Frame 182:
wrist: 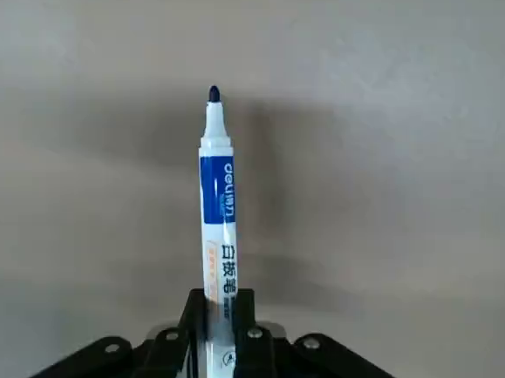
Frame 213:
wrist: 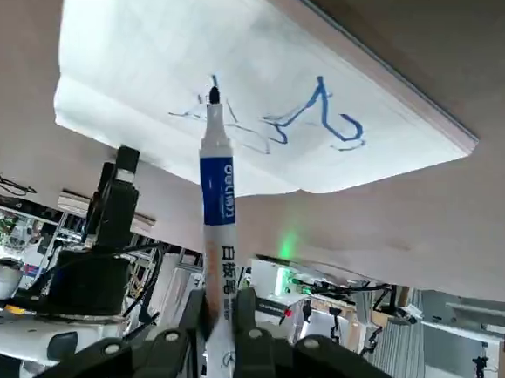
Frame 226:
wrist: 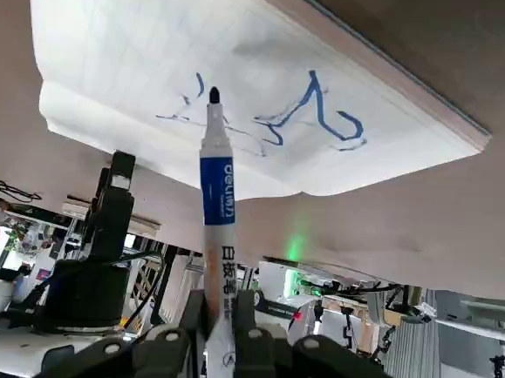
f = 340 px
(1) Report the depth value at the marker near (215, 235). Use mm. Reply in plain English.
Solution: Somewhere near 137 millimetres.
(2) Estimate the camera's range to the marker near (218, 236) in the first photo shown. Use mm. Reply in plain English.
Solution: About 135 millimetres.
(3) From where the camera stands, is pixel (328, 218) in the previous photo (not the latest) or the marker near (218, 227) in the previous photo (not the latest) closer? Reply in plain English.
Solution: the marker near (218, 227) in the previous photo (not the latest)
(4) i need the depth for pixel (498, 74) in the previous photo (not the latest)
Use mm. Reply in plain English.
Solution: Depth: 140 millimetres.
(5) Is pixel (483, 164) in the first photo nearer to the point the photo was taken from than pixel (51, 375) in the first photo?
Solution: Nope.
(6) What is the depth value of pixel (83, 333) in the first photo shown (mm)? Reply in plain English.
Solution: Estimated at 204 millimetres.
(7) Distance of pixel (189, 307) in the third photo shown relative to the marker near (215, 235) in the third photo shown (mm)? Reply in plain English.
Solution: 30 millimetres
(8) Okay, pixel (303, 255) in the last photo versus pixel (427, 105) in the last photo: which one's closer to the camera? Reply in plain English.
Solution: Pixel (427, 105) in the last photo.
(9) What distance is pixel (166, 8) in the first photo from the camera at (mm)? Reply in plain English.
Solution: It's 157 millimetres away.
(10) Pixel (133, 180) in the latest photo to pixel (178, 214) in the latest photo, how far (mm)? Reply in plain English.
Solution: Roughly 193 millimetres.
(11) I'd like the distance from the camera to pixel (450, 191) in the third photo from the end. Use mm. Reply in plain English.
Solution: It's 159 millimetres away.
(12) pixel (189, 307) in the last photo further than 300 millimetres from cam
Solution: Nope.
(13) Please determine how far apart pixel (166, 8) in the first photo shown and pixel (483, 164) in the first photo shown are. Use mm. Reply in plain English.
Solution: 163 millimetres
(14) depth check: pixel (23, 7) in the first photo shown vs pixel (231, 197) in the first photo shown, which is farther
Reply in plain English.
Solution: Pixel (23, 7) in the first photo shown.
